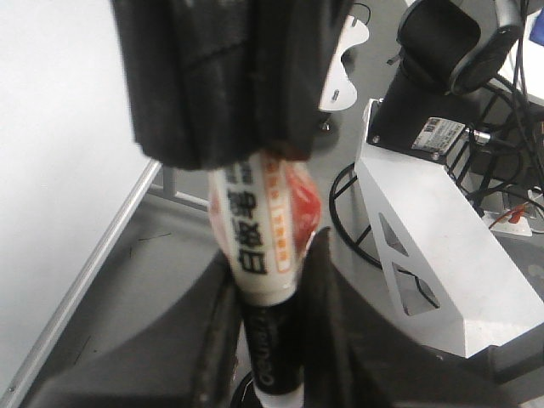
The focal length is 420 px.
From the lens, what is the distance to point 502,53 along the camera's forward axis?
380mm

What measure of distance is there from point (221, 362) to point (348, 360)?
0.023m

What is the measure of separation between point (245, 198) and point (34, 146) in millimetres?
354

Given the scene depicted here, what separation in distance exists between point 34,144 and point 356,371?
0.379 meters

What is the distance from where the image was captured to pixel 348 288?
0.325 feet

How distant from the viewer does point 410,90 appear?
431 mm

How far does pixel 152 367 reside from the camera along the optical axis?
0.062 m

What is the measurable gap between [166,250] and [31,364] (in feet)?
2.960

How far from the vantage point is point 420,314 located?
0.523 m

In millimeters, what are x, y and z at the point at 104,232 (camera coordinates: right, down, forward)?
(-175, 49, 438)

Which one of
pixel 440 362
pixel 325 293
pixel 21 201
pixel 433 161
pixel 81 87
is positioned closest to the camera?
pixel 440 362

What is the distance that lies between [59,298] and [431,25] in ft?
1.396

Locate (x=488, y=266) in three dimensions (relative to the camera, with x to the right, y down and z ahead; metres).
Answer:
(0.247, 0.093, 0.482)

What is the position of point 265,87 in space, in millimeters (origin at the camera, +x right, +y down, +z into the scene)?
(-1, -17, 72)

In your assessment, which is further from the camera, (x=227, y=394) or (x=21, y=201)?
(x=21, y=201)

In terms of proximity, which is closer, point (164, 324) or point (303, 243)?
point (164, 324)

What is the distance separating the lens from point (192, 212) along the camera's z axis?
1.347 metres

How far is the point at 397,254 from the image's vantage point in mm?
502

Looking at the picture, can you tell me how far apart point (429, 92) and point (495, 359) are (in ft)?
0.834

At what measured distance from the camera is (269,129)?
0.074 meters

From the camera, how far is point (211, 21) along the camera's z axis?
0.069m

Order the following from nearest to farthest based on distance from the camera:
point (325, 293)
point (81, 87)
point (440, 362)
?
point (440, 362) < point (325, 293) < point (81, 87)
